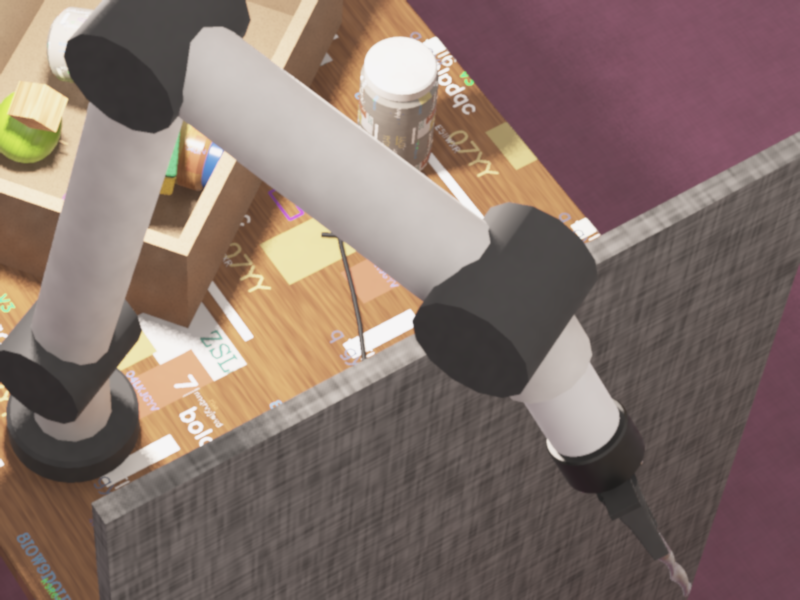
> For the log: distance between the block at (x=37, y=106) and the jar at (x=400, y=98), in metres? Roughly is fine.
0.3 m
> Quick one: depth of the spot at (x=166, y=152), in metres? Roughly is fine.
1.9 m
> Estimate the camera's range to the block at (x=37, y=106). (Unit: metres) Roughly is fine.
2.4 m
